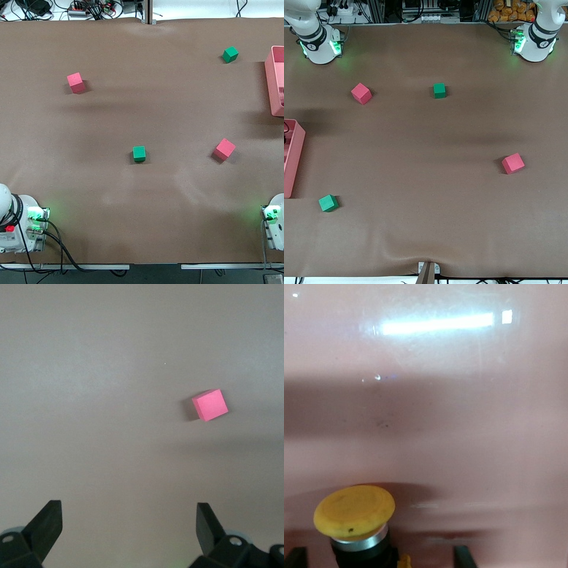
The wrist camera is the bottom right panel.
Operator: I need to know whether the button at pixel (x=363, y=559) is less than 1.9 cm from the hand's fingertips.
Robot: no
